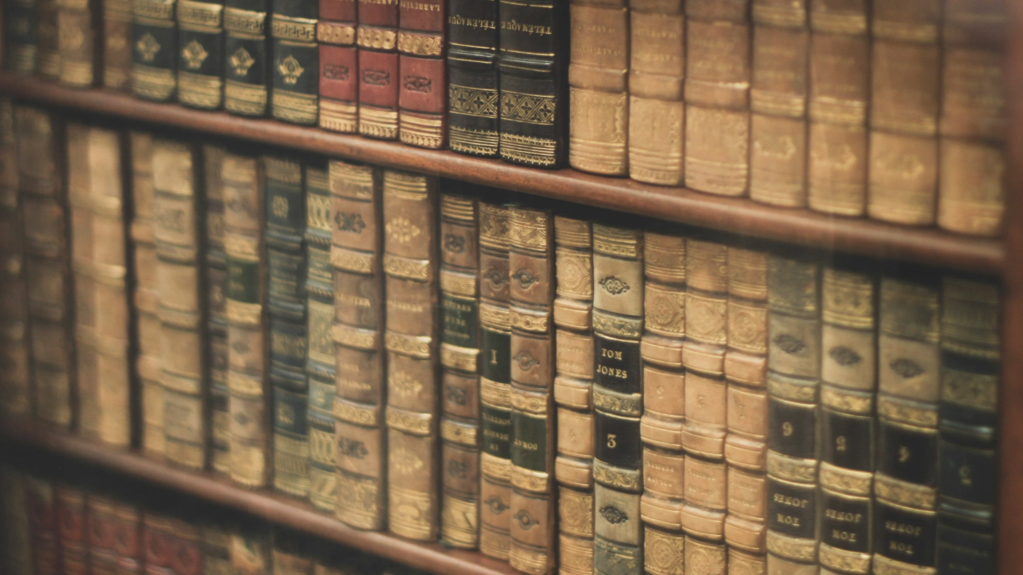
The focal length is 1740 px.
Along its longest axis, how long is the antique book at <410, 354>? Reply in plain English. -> Lengthwise, the antique book at <410, 354> comes in at around 0.210m.
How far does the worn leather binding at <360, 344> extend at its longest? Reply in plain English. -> In the real world, the longest dimension of the worn leather binding at <360, 344> is about 0.210m.
